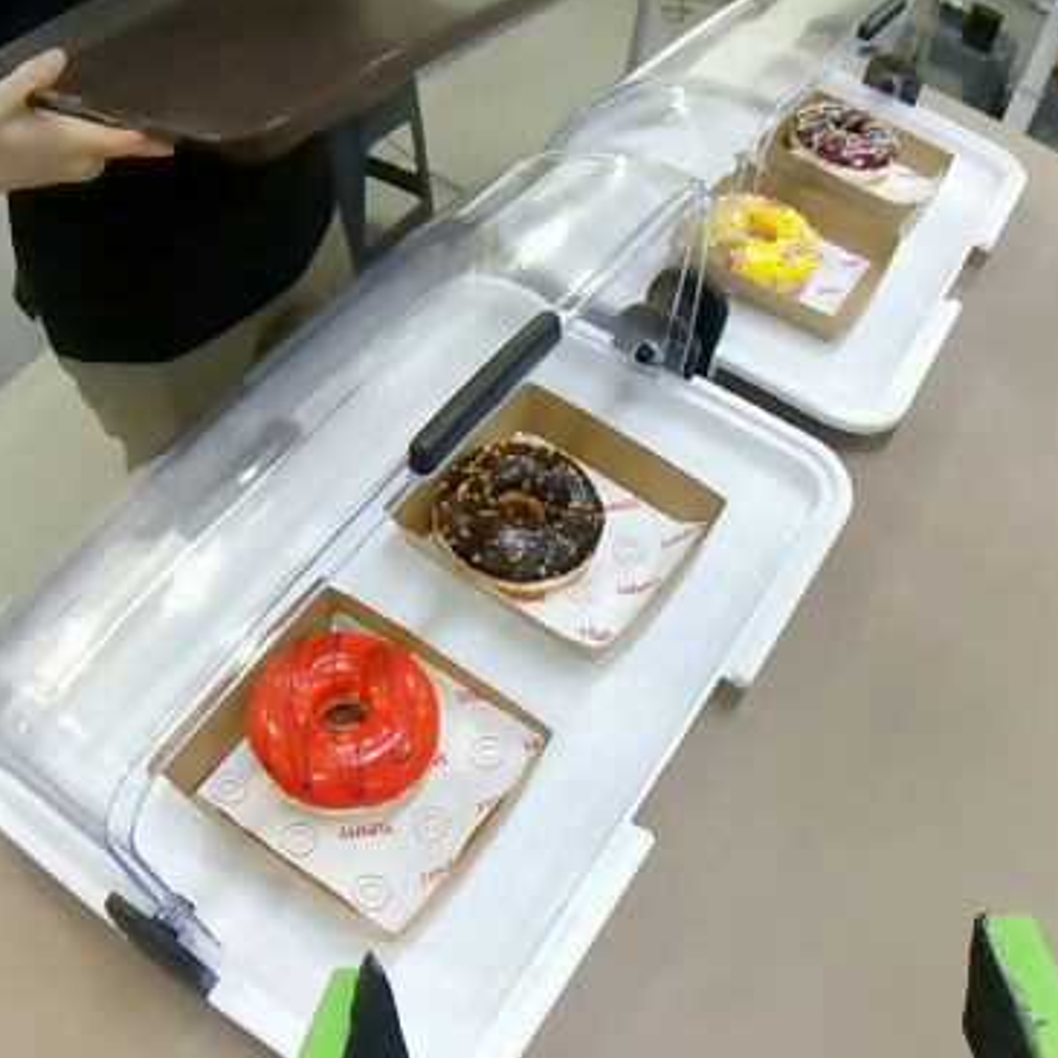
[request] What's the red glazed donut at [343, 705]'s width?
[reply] Roughly 91 mm.
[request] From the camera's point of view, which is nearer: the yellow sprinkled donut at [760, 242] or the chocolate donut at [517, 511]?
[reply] The chocolate donut.
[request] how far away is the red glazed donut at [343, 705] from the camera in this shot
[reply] Roughly 496 mm.
